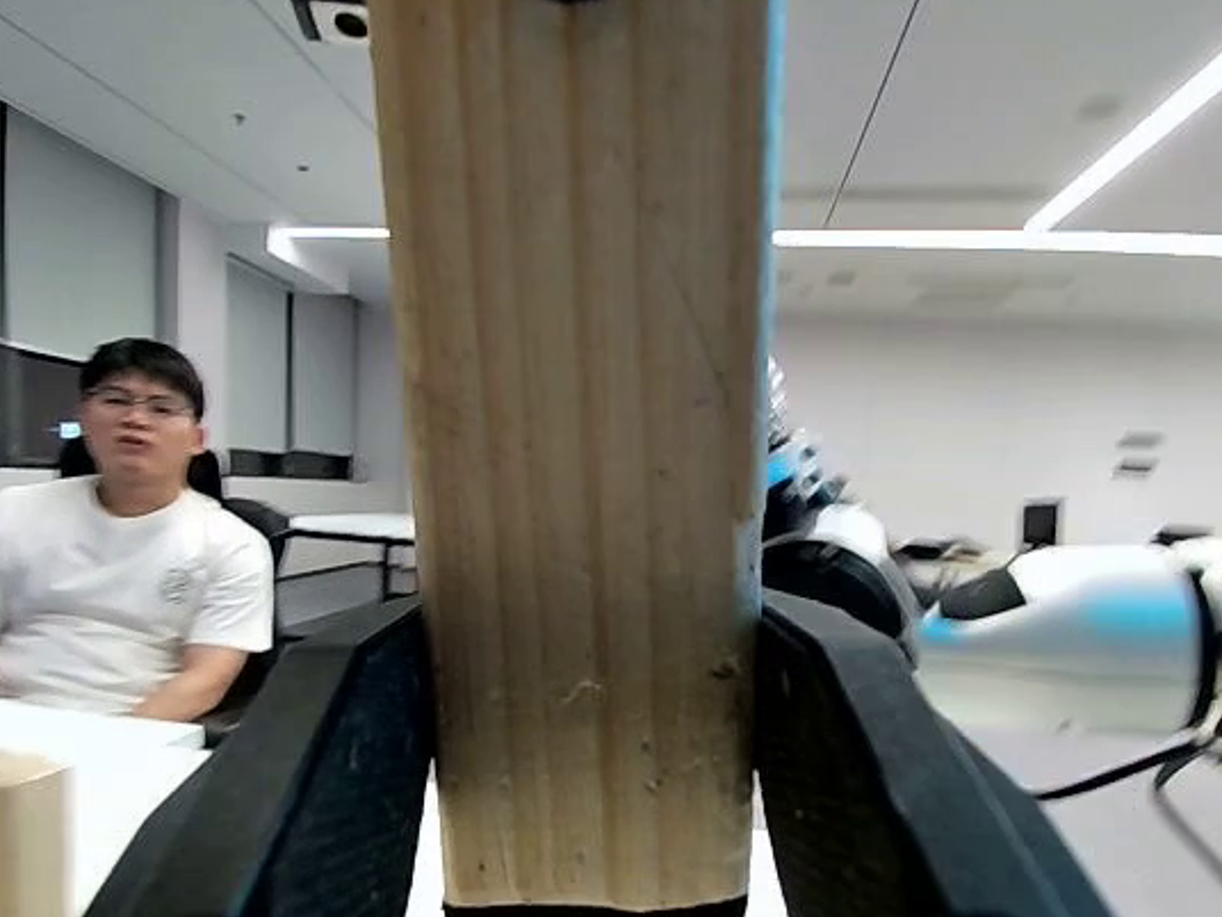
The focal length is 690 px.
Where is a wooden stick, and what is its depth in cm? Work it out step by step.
Position in the image: (582, 151)
Edge pixels: (413, 440), (764, 440)
Size in the image = 764 - 413 = 351 px
Physical size ≈ 3.9 cm
Distance = focal length * physical size / size in the image = 690 * 3.9 / 351 = 7.7 cm
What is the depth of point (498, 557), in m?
0.080
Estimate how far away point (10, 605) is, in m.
1.135
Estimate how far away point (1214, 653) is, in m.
0.279
